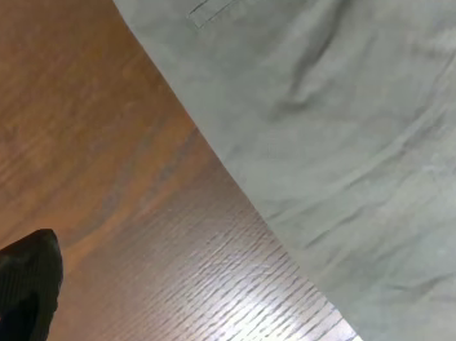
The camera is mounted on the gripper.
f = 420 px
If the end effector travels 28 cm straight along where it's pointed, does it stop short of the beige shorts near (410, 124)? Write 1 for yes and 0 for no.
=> 0
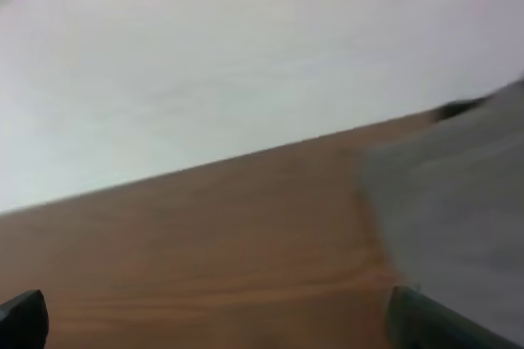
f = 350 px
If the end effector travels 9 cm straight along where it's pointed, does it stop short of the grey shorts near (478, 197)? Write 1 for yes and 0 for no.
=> 1
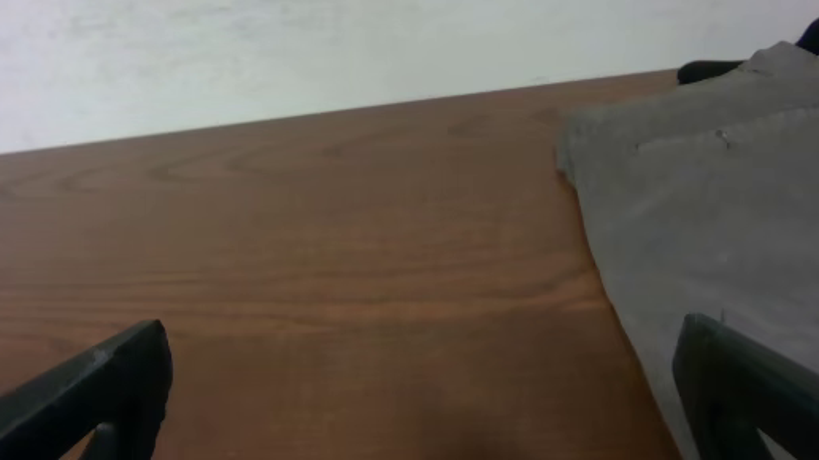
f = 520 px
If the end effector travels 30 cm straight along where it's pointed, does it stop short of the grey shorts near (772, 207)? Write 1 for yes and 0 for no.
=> 0
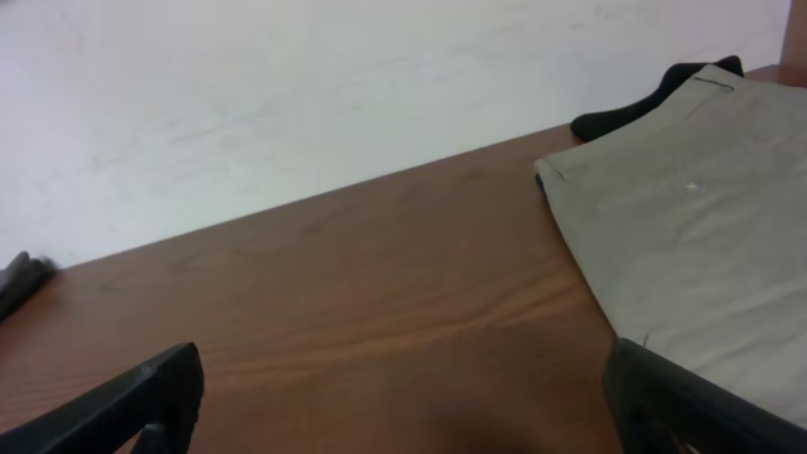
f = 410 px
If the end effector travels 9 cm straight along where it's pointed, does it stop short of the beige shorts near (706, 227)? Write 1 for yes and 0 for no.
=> 1
